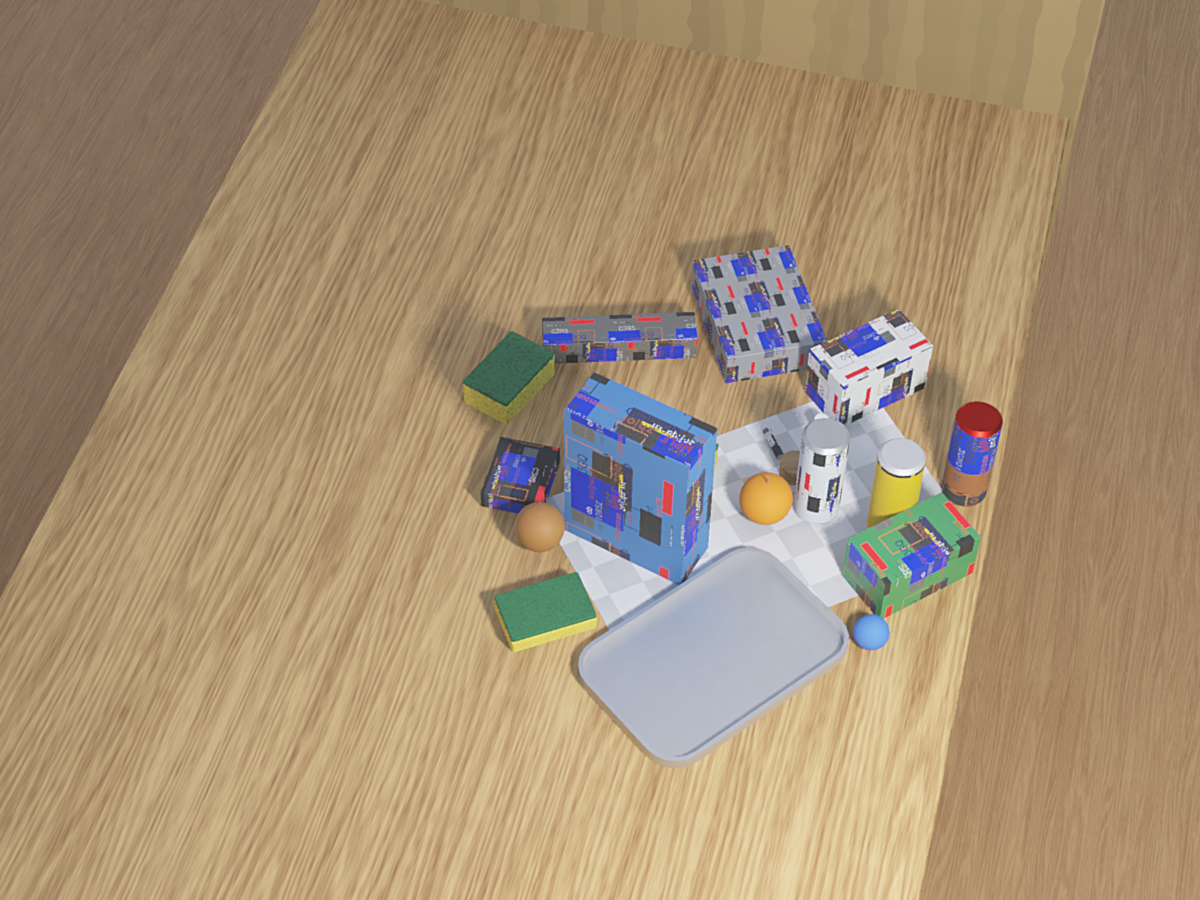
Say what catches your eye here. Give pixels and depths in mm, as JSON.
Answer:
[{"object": "tray", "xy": [712, 657], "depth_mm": 2438}]

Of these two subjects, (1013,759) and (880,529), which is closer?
(880,529)

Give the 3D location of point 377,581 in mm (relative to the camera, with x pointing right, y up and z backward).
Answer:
(-251, -148, -2504)

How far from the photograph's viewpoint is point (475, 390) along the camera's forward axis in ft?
8.66

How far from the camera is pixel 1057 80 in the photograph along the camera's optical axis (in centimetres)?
296.0

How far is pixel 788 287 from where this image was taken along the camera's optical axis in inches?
107.66

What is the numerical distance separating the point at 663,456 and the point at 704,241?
22.68 inches

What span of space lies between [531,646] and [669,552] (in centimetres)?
18.5

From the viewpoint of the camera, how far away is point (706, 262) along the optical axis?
276.0cm

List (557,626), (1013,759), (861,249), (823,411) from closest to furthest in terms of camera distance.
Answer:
(557,626) → (823,411) → (861,249) → (1013,759)

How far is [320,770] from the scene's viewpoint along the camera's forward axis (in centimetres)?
234.8

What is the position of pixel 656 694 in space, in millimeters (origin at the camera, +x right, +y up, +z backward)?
(61, -265, -2407)

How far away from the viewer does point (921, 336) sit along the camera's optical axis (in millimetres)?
2640

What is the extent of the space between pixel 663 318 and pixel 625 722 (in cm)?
57.0

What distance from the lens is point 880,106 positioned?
118.66 inches

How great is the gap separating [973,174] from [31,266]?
5.235 feet

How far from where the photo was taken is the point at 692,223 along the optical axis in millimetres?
2869

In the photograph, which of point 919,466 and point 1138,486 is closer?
point 919,466
